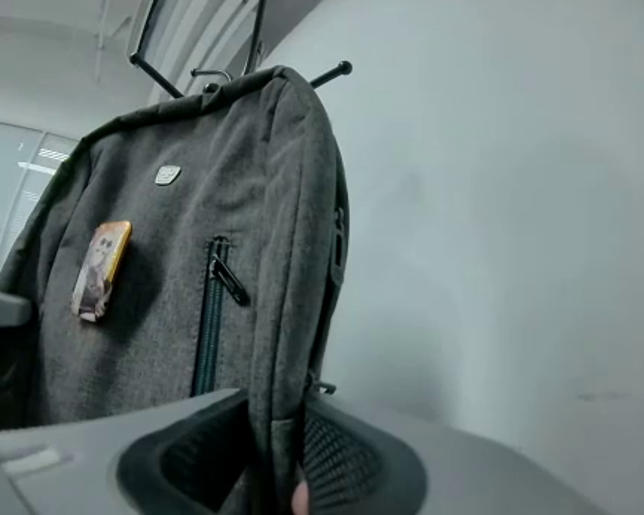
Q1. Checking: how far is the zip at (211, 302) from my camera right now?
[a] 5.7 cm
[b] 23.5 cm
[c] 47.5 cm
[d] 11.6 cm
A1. d

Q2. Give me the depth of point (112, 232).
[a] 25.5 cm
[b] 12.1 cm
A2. b

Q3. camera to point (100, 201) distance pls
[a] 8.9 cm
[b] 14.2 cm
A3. b

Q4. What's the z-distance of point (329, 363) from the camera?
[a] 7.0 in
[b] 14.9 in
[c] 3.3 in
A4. b

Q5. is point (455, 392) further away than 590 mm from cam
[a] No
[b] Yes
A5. a

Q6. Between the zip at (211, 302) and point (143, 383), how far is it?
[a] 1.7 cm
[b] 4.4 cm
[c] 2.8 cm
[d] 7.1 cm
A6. d

